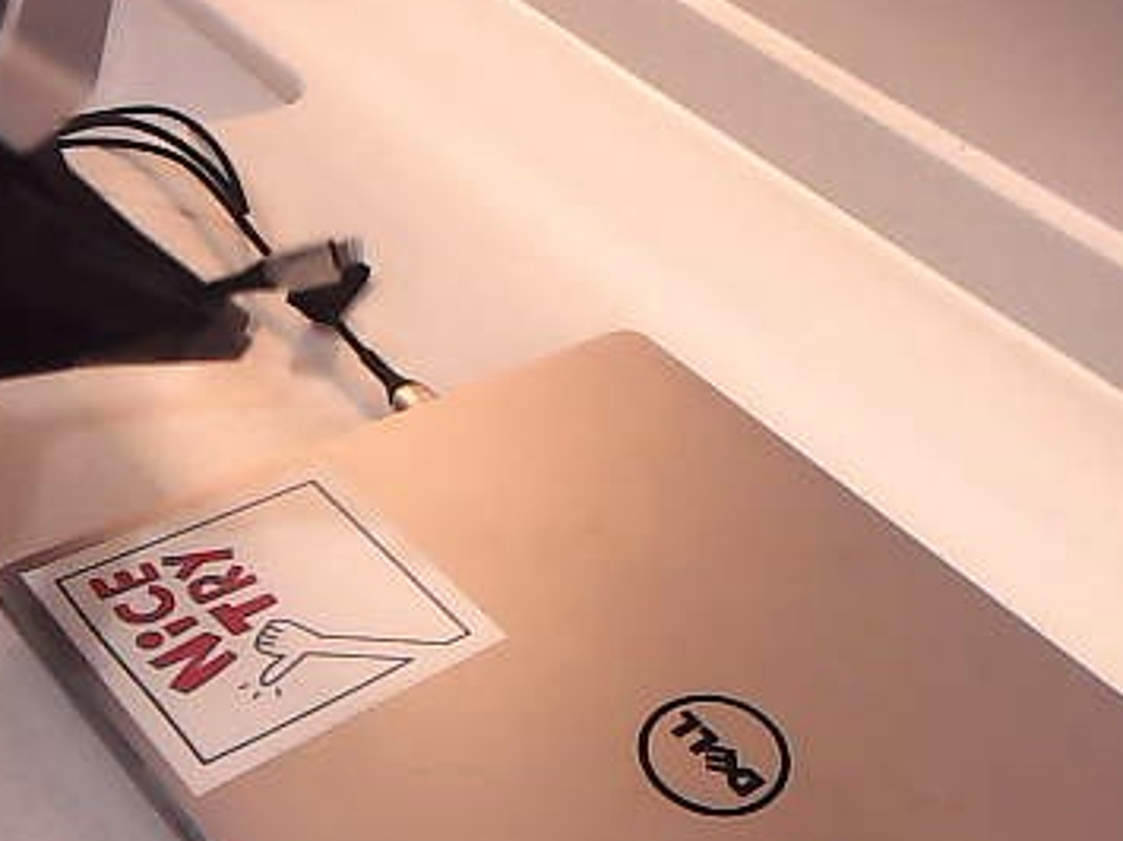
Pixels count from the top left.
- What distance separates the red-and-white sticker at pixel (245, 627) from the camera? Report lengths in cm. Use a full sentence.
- The red-and-white sticker at pixel (245, 627) lies at roughly 38.0 cm from the camera.
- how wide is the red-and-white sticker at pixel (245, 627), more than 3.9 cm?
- Yes
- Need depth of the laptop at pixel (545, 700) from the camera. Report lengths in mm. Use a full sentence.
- Seen from the camera, the laptop at pixel (545, 700) lies at a depth of 380 mm.
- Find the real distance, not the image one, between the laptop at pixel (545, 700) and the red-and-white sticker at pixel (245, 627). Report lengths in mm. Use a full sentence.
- The segment joining the laptop at pixel (545, 700) and the red-and-white sticker at pixel (245, 627) has a length of 81 mm.
